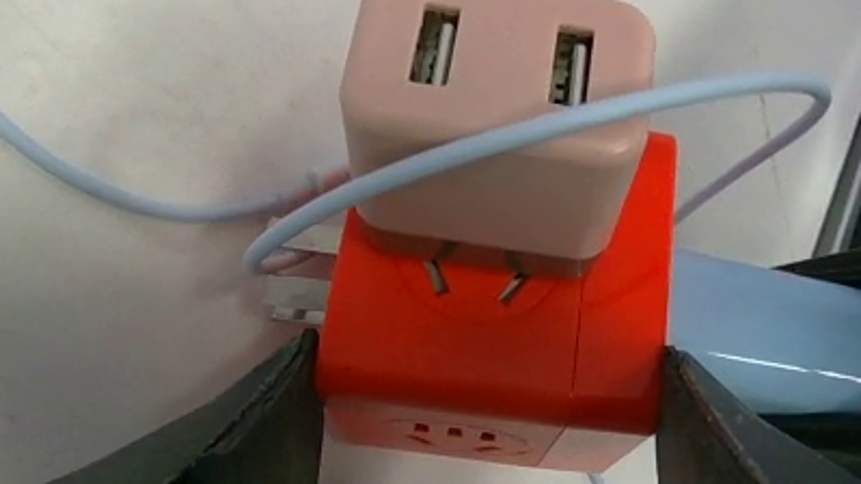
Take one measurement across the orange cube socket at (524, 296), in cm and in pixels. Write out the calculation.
Actual size ~ 5.7 cm
Endpoints: (333, 285), (667, 305)
Apparent size = sqrt((667 - 333)**2 + (305 - 285)**2) = 335 px
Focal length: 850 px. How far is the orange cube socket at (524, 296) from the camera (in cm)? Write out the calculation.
Depth = focal length * actual size / apparent size = 850 * 5.7 / 335 = 14.5 cm
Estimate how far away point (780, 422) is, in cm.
15.9
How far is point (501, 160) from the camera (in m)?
0.110
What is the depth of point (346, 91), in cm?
10.7
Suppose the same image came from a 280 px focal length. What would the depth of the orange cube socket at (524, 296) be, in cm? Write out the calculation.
Depth = focal length * actual size / apparent size = 280 * 5.7 / 335 = 4.8 cm
